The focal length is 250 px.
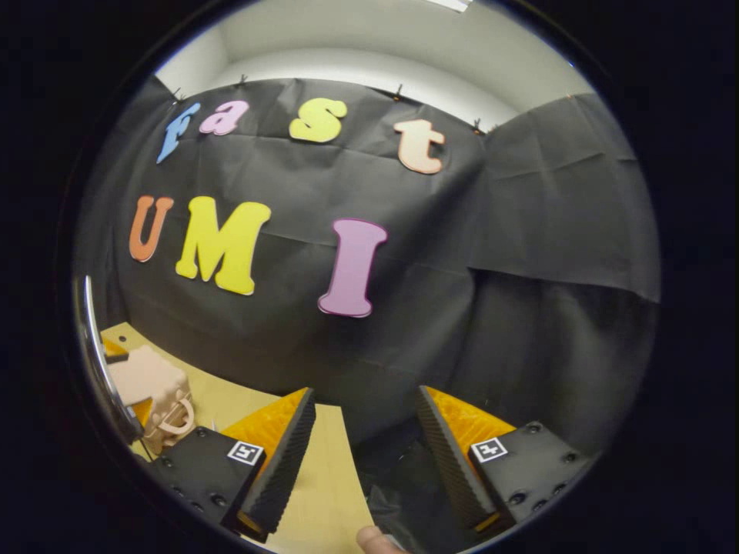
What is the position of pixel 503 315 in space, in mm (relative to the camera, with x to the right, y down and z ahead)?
(437, 132, 730)

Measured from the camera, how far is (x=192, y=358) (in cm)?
66.8

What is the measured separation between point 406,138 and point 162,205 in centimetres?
92.7

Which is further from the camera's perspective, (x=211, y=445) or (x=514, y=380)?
(x=514, y=380)

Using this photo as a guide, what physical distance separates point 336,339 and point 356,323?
8.7 centimetres

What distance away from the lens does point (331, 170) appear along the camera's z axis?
75.8cm

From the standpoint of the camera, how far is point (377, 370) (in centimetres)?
78.7

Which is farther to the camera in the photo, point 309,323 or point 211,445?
point 309,323

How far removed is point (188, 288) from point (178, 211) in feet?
1.011

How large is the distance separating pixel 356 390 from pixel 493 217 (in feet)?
2.749

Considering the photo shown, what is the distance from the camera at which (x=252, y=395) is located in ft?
2.287

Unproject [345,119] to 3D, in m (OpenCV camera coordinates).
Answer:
(-0.082, -0.664, 0.763)

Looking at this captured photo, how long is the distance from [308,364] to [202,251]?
53.6cm

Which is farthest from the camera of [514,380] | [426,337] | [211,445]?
[426,337]

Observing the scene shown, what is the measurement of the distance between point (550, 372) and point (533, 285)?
0.294 meters

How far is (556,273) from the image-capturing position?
1.855 feet

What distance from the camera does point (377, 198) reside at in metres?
0.773

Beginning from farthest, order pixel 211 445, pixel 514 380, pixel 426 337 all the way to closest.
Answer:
1. pixel 426 337
2. pixel 514 380
3. pixel 211 445

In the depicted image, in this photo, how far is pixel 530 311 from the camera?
641 mm

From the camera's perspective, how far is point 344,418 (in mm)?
764

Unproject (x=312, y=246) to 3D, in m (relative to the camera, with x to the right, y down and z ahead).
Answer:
(-0.166, -0.106, 0.737)

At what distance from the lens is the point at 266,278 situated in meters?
0.722
